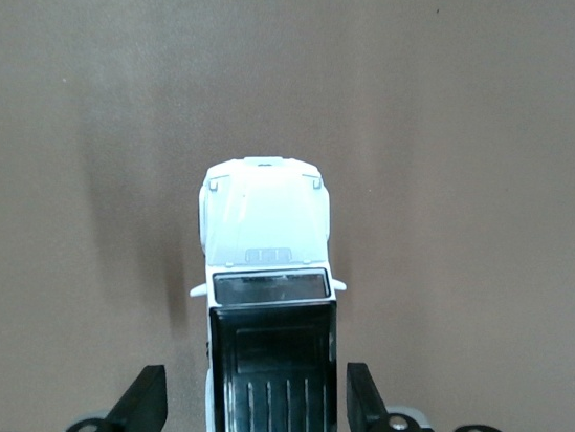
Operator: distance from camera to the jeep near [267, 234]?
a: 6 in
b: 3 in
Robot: a
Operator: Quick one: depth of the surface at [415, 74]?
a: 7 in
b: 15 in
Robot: a
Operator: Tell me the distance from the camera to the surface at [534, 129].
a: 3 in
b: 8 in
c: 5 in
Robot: b
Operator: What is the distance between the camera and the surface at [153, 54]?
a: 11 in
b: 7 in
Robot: b
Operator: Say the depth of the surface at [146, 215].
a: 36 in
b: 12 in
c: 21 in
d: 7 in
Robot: d
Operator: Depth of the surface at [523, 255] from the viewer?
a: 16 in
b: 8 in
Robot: b
